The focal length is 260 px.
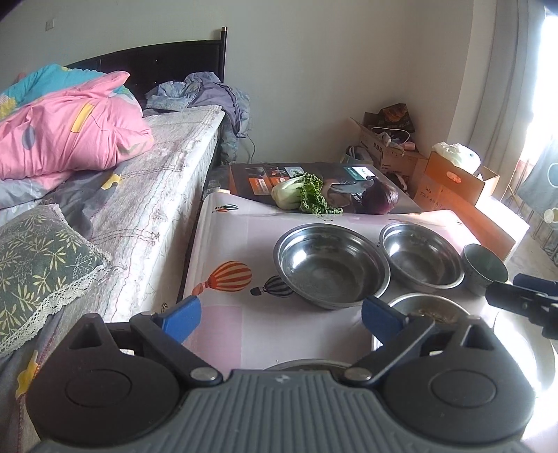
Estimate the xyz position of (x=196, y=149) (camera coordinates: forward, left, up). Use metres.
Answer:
(0.706, 0.248, 0.260)

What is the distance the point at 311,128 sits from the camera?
1.703 m

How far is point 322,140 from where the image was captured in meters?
1.765

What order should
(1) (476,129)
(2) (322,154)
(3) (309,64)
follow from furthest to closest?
(2) (322,154) → (3) (309,64) → (1) (476,129)

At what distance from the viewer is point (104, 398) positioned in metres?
0.042

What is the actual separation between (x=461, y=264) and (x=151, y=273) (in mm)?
510

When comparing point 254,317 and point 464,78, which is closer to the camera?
point 254,317

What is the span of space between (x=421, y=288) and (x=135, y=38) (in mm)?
1948

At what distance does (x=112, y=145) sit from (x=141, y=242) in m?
0.346

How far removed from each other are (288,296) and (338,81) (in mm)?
1664

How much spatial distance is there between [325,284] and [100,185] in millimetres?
496

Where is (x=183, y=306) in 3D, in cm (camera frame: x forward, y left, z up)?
(11.9, 4.8, -3.4)

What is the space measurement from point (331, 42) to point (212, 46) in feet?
2.501

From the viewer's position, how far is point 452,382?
4.8cm

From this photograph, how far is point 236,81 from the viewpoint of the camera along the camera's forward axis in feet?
4.740

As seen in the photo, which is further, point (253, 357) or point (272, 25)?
point (272, 25)

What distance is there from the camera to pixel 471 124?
1156 millimetres

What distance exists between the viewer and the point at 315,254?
395 mm

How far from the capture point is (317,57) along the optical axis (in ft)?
4.558

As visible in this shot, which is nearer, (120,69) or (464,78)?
(464,78)

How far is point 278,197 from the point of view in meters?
0.588

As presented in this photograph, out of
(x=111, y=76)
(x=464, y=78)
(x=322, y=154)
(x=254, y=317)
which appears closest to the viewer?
(x=254, y=317)

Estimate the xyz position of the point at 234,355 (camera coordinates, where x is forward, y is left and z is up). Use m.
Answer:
(0.273, 0.053, -0.135)
